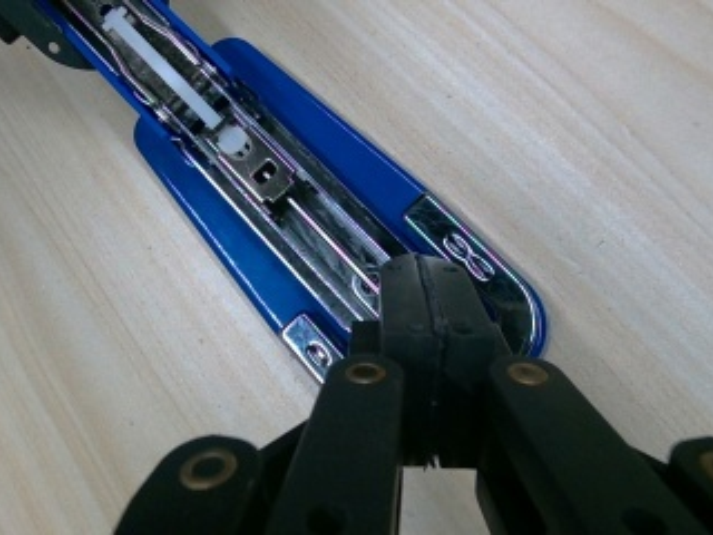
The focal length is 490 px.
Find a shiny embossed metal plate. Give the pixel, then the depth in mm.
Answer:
[462,250], 121 mm

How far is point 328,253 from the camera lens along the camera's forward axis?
12.9 centimetres

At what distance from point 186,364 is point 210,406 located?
0.015 m

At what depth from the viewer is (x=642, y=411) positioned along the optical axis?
118mm

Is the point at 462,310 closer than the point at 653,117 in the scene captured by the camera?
Yes

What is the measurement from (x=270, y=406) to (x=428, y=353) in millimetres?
75

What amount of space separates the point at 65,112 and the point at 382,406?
0.166 meters

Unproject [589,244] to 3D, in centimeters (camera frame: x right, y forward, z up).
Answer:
(6.3, 12.8, 0.6)

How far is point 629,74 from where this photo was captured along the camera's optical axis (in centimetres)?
13.3

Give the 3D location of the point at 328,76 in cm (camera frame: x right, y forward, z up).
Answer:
(-0.9, 15.2, 6.0)

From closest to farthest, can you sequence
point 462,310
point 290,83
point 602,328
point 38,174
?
1. point 462,310
2. point 602,328
3. point 290,83
4. point 38,174

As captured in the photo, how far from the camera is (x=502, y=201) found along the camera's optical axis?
134 mm

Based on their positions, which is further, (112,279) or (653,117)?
(112,279)

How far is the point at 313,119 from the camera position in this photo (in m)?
0.142

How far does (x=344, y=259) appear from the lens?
12.8cm

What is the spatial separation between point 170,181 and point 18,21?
5.4cm

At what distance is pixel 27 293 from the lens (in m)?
0.161

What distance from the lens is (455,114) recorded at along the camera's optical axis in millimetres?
141
